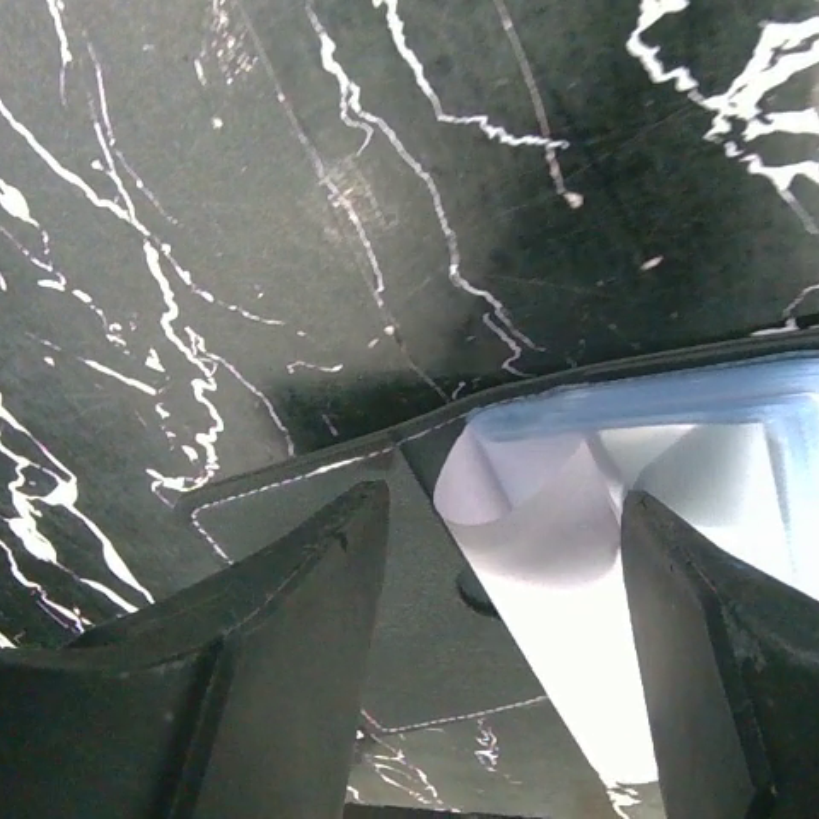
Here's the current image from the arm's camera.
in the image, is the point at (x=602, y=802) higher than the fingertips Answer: no
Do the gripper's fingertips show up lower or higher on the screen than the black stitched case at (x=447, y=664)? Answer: higher
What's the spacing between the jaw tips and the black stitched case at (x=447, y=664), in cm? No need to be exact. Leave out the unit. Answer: 11
